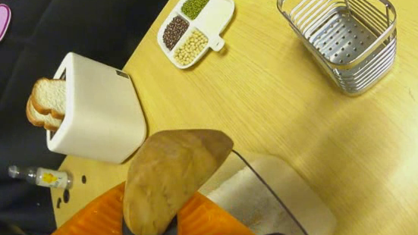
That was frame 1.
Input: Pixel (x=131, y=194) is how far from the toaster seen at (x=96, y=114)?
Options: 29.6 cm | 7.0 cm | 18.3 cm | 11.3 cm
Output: 29.6 cm
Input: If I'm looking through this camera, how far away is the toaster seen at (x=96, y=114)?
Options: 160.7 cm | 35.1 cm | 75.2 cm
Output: 35.1 cm
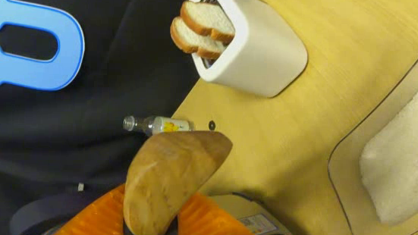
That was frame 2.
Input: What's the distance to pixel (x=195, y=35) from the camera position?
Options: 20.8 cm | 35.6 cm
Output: 35.6 cm
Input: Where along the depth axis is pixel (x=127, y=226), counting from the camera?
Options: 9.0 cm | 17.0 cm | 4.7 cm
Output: 9.0 cm
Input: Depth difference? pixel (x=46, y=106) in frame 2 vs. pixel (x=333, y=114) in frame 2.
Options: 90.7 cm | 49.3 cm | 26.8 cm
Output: 26.8 cm
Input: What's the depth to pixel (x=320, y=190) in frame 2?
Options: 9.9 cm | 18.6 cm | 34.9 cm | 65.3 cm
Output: 34.9 cm
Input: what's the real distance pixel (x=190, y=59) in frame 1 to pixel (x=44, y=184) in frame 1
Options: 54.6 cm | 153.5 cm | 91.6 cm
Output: 54.6 cm
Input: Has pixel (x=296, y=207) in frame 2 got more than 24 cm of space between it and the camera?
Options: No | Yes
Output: Yes
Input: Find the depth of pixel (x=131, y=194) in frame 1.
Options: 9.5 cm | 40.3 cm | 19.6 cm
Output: 9.5 cm
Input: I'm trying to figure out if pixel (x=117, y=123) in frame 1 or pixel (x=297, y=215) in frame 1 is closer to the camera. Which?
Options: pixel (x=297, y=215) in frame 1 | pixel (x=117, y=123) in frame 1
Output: pixel (x=297, y=215) in frame 1
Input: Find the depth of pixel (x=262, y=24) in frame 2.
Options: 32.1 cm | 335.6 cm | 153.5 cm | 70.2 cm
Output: 32.1 cm
